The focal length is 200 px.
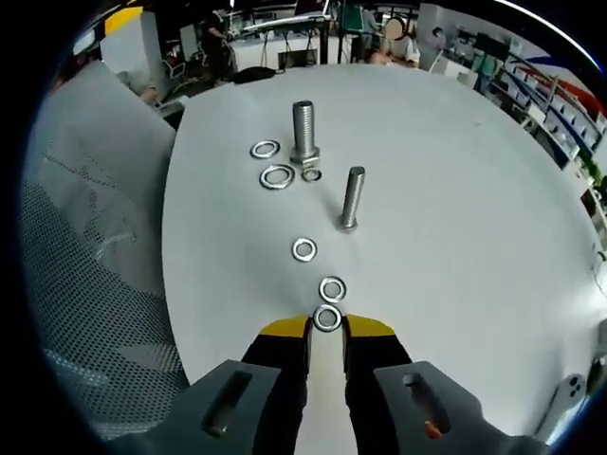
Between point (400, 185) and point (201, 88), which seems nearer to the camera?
point (400, 185)

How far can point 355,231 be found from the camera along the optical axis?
16.1 centimetres

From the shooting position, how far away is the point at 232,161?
0.696ft

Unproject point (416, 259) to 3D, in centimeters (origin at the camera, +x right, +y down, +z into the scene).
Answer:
(7.9, 2.6, 14.7)

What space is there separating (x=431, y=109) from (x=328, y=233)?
36.5cm

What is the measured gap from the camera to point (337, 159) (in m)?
0.207

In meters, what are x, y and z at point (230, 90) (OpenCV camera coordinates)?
(-0.214, -0.335, 0.371)

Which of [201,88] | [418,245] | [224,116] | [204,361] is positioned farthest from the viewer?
[201,88]

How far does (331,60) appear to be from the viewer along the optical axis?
150.2 cm

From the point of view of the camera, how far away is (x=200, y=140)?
247 mm

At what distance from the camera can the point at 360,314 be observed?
0.417 feet

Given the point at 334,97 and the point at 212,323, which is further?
the point at 334,97

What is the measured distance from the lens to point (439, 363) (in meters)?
0.102

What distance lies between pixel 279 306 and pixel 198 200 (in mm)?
139

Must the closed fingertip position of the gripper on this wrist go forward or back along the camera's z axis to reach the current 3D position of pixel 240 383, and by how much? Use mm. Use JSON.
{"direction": "back", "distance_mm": 77}

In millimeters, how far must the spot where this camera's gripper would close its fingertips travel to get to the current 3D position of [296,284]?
33

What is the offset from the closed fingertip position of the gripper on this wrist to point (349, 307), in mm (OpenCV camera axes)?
(10, 0, 2)

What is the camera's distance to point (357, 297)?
0.438ft

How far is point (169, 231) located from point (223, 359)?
0.135 metres

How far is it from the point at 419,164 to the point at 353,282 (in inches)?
6.43

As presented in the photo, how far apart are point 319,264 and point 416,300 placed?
7.9 cm

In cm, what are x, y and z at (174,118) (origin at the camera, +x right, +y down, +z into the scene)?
(-65.6, -49.7, 63.9)

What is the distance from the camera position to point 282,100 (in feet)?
1.001

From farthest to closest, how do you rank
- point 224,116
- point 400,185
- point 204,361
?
point 224,116
point 400,185
point 204,361

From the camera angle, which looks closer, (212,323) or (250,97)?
(212,323)

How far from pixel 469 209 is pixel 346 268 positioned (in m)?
0.156

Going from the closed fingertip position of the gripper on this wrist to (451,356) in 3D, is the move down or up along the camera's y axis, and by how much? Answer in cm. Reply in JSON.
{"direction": "down", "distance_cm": 4.3}
